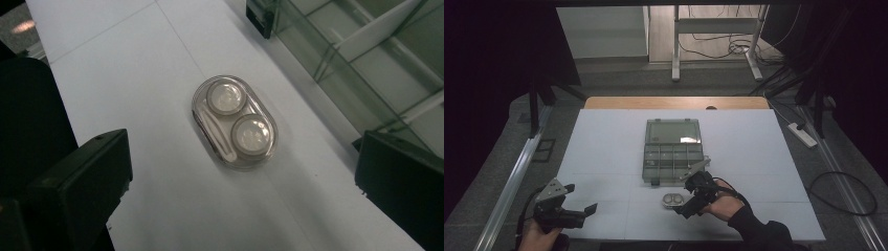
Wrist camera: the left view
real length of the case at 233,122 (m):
0.062
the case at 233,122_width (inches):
1.6
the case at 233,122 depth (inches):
5.5
